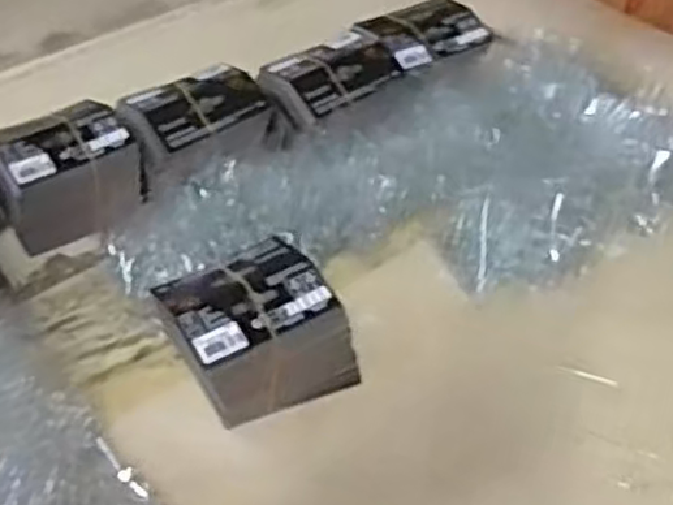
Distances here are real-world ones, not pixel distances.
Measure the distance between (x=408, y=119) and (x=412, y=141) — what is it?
0.022 meters

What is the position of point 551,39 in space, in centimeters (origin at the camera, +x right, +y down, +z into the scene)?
(18.4, -18.6, 81.3)

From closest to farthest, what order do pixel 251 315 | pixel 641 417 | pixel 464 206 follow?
pixel 251 315 → pixel 641 417 → pixel 464 206

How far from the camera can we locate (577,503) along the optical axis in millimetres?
579

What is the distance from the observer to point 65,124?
0.648 m

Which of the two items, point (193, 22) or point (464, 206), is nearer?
point (464, 206)

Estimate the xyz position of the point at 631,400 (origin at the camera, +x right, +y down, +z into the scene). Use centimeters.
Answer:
(19.2, 9.7, 62.7)

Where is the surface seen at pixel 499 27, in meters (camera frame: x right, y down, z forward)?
(0.142, -0.200, 0.822)

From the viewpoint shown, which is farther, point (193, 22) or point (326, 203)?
point (193, 22)

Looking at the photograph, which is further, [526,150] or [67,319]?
[526,150]

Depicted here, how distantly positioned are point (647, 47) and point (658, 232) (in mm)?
210

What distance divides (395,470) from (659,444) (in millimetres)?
167

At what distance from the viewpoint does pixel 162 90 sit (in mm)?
692

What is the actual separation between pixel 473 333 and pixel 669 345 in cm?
13.1

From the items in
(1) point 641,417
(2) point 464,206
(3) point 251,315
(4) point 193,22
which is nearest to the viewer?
(3) point 251,315

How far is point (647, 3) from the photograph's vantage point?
0.888 meters

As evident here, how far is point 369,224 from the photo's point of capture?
2.166 feet

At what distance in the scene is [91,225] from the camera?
0.670 m

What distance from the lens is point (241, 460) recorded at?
1.895 ft

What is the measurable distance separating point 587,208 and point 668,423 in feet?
0.521

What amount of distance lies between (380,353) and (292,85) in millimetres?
223

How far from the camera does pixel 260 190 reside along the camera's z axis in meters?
0.654

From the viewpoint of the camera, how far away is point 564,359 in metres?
0.651
